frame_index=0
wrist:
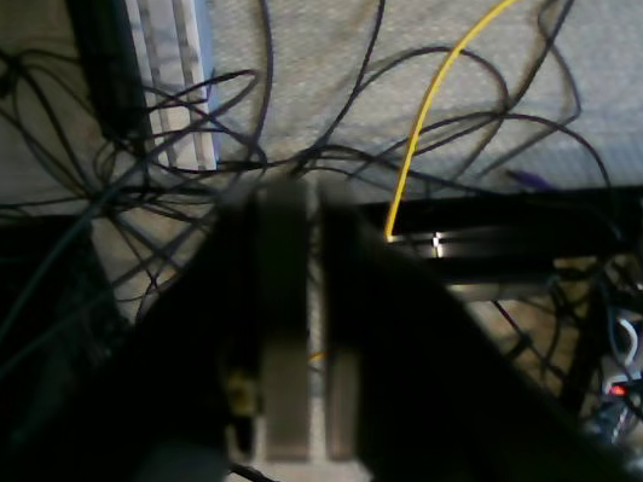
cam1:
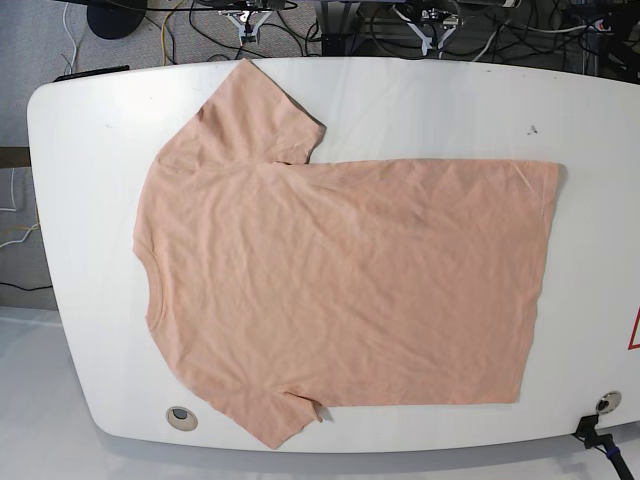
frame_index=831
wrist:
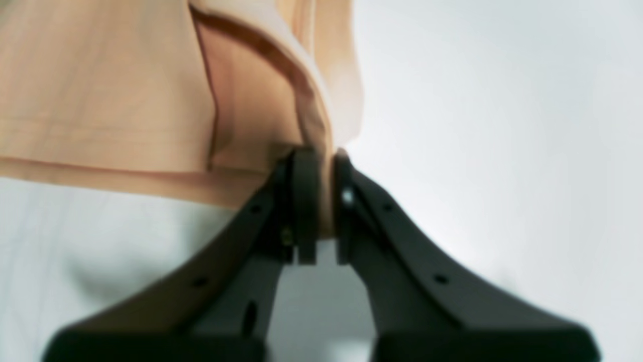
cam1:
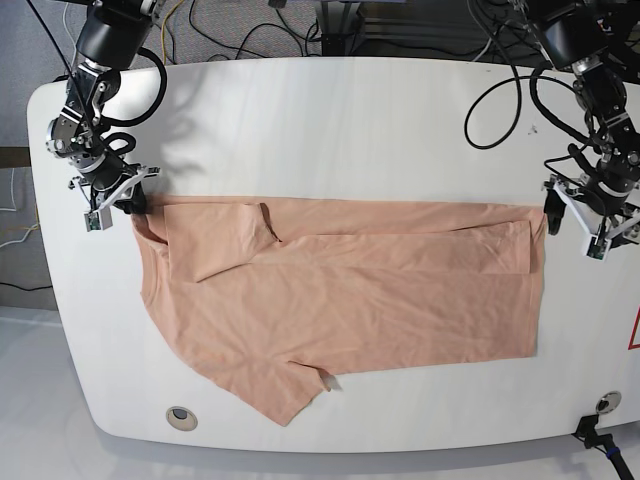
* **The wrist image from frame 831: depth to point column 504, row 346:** 4 centimeters
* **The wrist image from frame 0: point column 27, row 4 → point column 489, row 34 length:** 46 centimeters
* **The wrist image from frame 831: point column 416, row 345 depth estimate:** 4 centimeters
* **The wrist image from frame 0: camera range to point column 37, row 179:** 79 centimeters
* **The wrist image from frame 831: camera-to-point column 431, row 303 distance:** 5 centimeters
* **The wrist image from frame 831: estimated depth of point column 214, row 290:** 6 centimeters
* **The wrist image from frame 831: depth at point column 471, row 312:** 5 centimeters
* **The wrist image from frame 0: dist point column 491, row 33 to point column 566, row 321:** 44 centimeters
